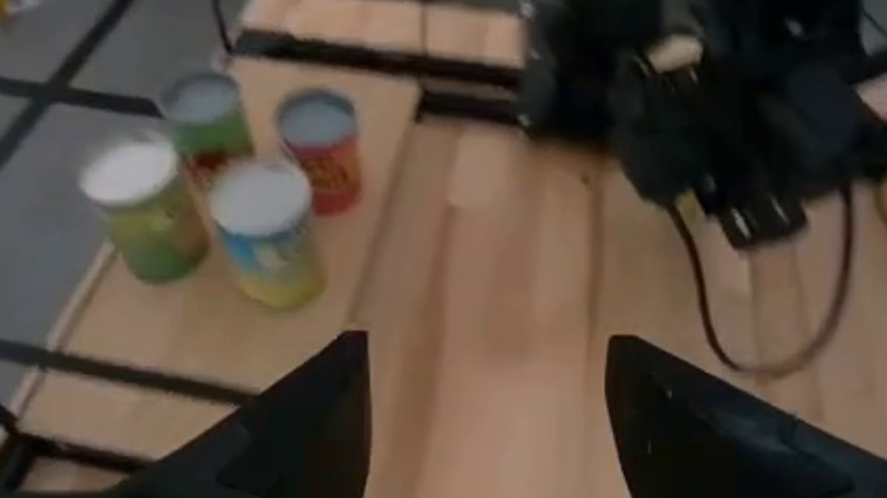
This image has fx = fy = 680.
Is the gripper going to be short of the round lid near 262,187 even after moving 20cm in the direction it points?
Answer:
yes
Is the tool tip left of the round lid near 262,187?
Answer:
no
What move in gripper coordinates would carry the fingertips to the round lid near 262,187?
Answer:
left by 13.2cm, down by 5.8cm and forward by 34.5cm
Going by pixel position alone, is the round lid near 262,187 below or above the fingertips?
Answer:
above
